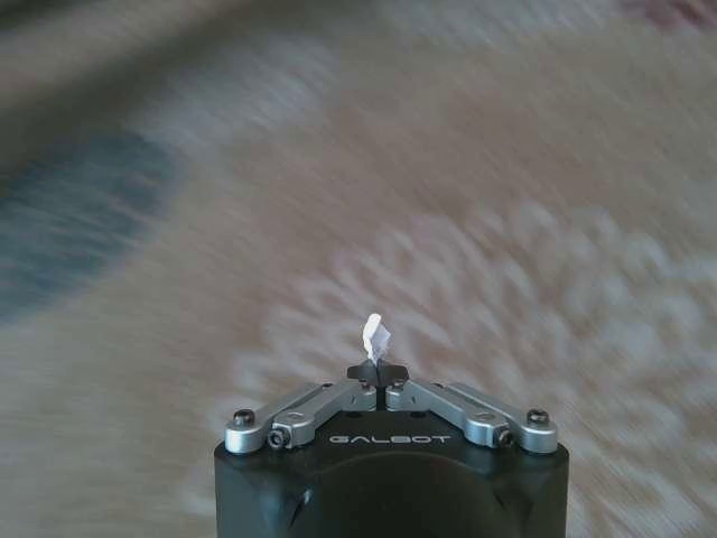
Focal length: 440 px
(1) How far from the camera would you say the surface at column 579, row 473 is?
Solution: Maybe 11 inches.
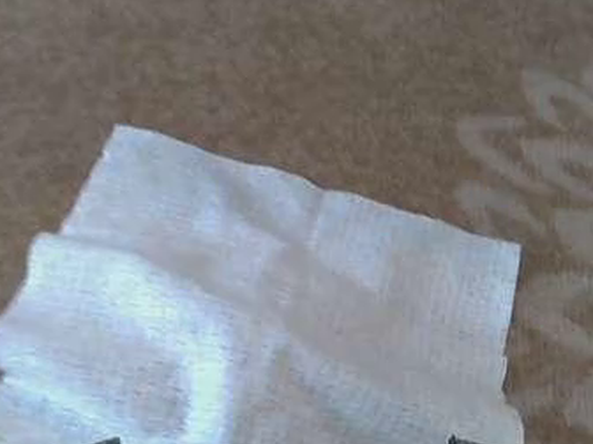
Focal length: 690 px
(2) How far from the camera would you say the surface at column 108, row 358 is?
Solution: Maybe 9 inches.
